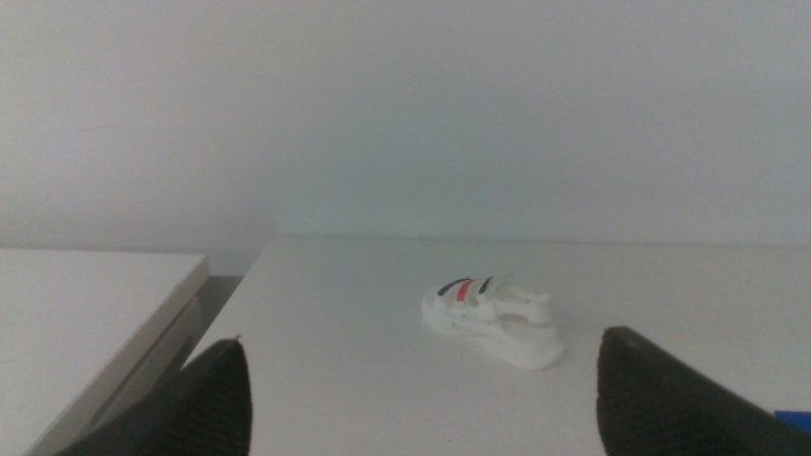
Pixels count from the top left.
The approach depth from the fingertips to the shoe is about 31 cm.
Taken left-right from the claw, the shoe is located 7 cm to the right.
